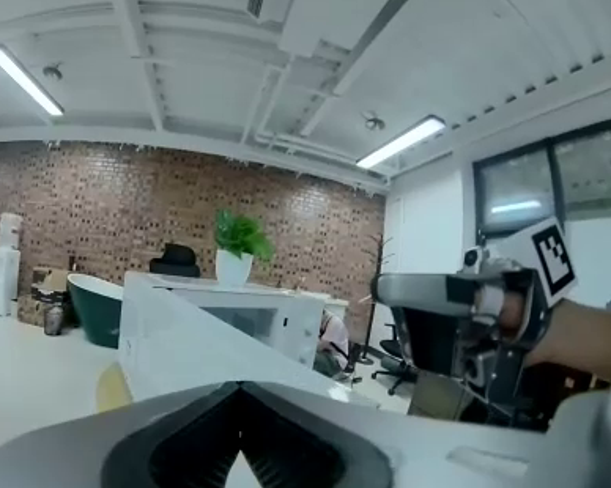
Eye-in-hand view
Find the distance between the point at [189, 120] and the camera. Use m.
Answer: 2.81
Calculate the distance from the point at [276, 148] to the point at [337, 104]. Use m.
Answer: 1.04
Where along the depth axis is the point at [353, 351], counting from the camera in m?
Answer: 2.32
Is the separation between the point at [158, 120] and the camera under 5 metres?
Answer: yes
Guess how far the point at [440, 219] is from the lens. Use m.
Answer: 2.89
Depth to the point at [337, 104], please. Use m.
Answer: 2.55
How far back from the point at [136, 236] is the point at [276, 148] along the optical axis in m?
Answer: 0.79
